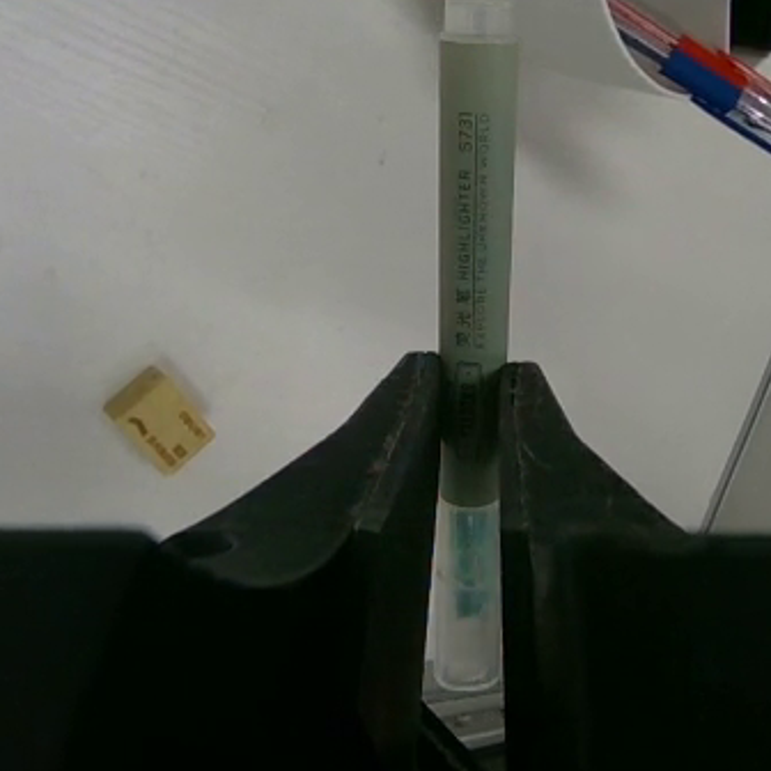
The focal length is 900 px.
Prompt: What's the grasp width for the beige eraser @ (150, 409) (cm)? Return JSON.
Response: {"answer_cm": 2.0}

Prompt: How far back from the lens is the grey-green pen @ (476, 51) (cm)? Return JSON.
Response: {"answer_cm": 12.7}

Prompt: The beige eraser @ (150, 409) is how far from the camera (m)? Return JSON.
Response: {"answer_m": 0.295}

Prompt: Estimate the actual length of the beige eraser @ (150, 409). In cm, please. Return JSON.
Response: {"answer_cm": 3.3}

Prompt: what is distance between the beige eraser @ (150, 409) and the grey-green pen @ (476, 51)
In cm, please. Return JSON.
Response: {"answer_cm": 21.6}

